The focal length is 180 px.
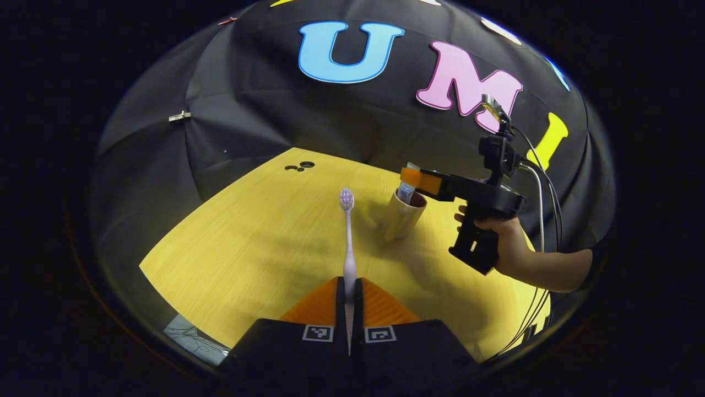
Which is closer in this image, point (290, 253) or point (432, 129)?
point (290, 253)

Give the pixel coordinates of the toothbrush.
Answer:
(347, 243)

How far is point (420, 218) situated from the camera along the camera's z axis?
46.2 cm

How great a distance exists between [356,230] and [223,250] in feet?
0.944

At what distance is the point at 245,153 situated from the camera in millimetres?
603

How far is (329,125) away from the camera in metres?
0.568

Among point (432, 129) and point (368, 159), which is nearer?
point (432, 129)

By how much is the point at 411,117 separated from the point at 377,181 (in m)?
0.272

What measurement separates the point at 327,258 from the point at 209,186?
65.1cm

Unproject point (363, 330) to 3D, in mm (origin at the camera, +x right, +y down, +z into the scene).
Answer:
(6, 73, 67)

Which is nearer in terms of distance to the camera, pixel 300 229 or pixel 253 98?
pixel 300 229

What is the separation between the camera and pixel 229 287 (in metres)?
0.210

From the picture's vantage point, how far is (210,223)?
30.6 centimetres

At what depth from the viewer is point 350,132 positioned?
57.3cm

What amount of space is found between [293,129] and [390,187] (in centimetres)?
44.0

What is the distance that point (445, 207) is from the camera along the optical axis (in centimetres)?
54.5

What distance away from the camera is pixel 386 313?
0.276 ft

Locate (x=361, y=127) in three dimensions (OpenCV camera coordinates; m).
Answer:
(0.033, -0.293, 0.546)
